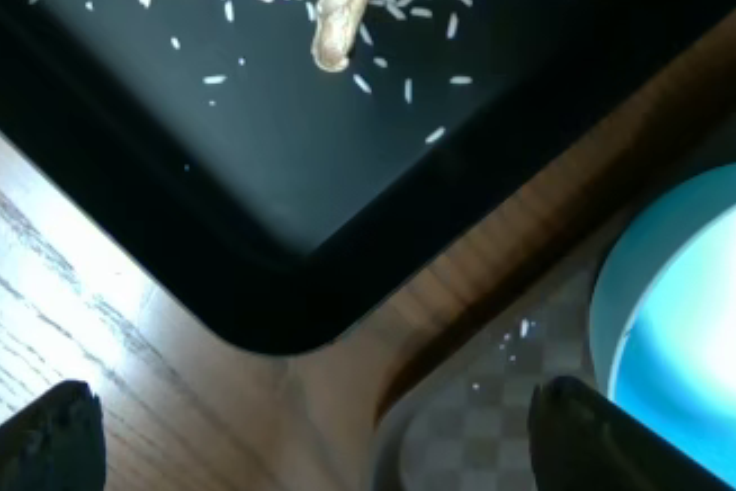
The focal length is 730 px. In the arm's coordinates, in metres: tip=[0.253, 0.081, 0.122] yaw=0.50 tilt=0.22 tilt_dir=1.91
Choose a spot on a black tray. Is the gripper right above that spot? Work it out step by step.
Black tray: pixel (277, 199)
Where the gripper would land: (294, 166)
Error right in the image ≈ -0.004 m
Error up in the image ≈ -0.010 m
Image right, in the arm's axes = (cos(yaw), sin(yaw)) = (cos(0.50), sin(0.50)) = (0.878, 0.479)
Image up, in the arm's axes = (-sin(yaw), cos(yaw)) = (-0.479, 0.878)
Move = error right * image right + error up * image up = -0.004 * (0.878, 0.479) + (-0.010) * (-0.479, 0.878) = (0.001, -0.011) m
New position = tip + move = (0.253, 0.081) + (0.001, -0.011) = (0.254, 0.070) m
Distance to move = sqrt(0.001^2 + (-0.011)^2) = 0.011 m
Lined up (within 0.02 m)? 0.011 < 0.02, so yes
